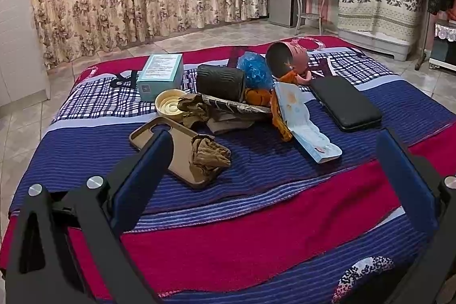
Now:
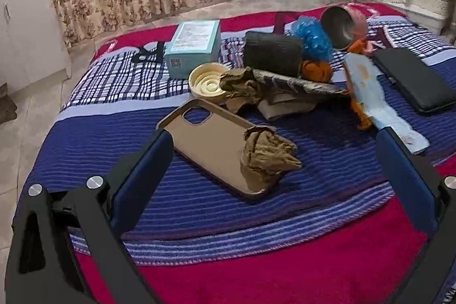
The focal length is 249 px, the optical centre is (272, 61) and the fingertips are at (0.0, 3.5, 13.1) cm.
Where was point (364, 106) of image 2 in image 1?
[287, 123]
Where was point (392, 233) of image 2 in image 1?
[298, 216]
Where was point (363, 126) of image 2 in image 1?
[284, 138]
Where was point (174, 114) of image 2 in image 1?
[142, 128]
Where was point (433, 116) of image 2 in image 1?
[356, 132]
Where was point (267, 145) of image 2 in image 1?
[205, 148]
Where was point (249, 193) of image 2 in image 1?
[193, 183]
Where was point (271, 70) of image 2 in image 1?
[217, 95]
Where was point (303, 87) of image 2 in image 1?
[237, 108]
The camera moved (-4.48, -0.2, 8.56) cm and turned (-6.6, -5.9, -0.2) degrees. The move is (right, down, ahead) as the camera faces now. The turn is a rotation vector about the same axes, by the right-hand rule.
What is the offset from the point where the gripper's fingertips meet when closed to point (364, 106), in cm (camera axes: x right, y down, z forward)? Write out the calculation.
In image 1: (287, 123)
Lens distortion: too large to triangulate
Depth by eye: about 25.9 cm
Right of the camera: about 10.2 cm
Down from the camera: about 4.9 cm
Offset = (right, down, depth) - fingertips = (10.2, 4.9, 25.9) - (0.0, 3.5, 13.1) = (10.2, 1.4, 12.8) cm
Would the fingertips close on that exact spot? no
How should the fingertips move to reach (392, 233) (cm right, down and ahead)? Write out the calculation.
In image 1: (298, 216)
Lens distortion: too large to triangulate
Depth by eye: about 14.5 cm
Right of the camera: about 9.6 cm
Down from the camera: about 13.7 cm
Offset = (right, down, depth) - fingertips = (9.6, 13.7, 14.5) - (0.0, 3.5, 13.1) = (9.6, 10.2, 1.4) cm
Would the fingertips close on that exact spot? no
